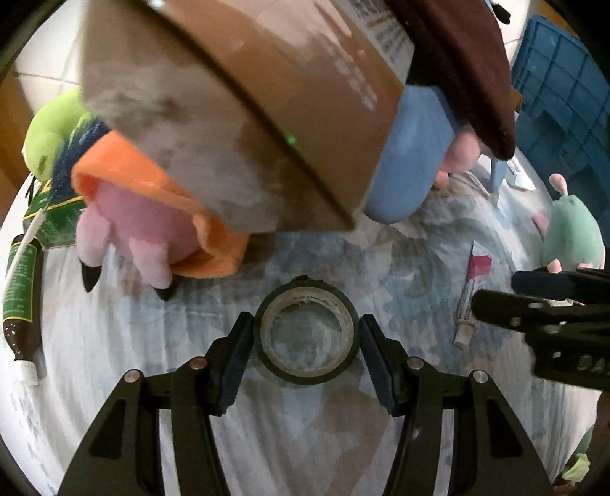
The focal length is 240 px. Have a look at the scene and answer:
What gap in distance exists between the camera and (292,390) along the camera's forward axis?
0.340ft

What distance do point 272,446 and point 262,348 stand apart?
0.054 meters

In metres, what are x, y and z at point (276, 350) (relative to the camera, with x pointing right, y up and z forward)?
(-0.014, -0.047, 0.113)

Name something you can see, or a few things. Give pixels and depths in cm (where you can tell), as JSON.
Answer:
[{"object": "dark tape roll", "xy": [307, 343], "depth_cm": 11.5}, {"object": "tabletop", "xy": [305, 438], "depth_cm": 9.2}, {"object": "blue plastic crate", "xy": [564, 95]}, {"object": "dark green tube", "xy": [21, 297]}, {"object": "brown cardboard box", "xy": [248, 114]}]

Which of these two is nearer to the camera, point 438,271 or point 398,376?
point 398,376

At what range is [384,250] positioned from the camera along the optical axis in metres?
0.141

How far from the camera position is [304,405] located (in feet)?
0.329

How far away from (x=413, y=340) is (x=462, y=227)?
0.102 m

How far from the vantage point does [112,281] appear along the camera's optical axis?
0.121 meters

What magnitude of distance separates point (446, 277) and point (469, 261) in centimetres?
3.0

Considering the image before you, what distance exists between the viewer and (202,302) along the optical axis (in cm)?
12.1

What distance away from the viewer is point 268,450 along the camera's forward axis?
8.8 cm

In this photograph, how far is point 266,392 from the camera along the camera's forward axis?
103mm

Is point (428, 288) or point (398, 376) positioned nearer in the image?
point (398, 376)

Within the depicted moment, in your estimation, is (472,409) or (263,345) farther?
(263,345)

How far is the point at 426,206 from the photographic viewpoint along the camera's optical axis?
159 mm

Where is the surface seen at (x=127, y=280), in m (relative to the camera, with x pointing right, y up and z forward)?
(-0.117, -0.015, 0.123)
